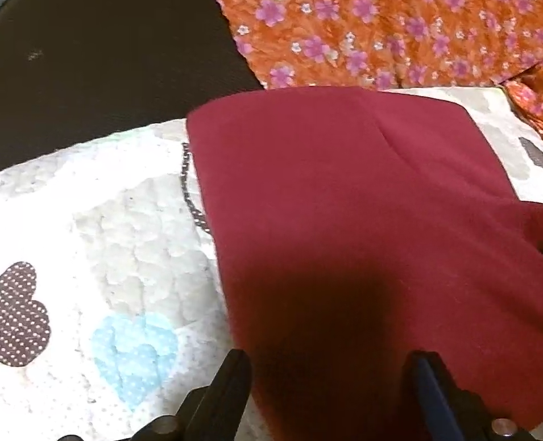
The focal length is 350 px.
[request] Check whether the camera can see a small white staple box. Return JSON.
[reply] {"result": false}
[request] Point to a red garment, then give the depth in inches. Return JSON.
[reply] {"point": [382, 267], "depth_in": 5.5}
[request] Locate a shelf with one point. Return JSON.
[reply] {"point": null}
